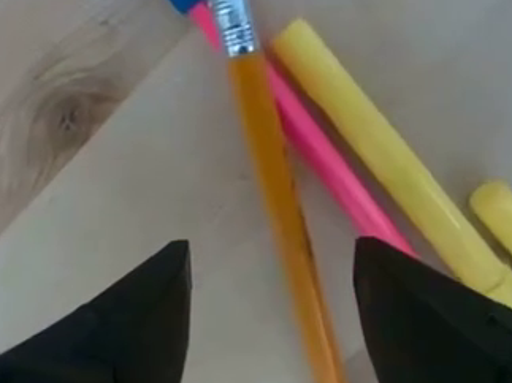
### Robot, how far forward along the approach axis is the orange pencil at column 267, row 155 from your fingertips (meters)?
roughly 0.011 m

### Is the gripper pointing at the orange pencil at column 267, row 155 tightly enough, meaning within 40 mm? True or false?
true

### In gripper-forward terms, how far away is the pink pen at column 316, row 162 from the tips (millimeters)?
roughly 12 mm

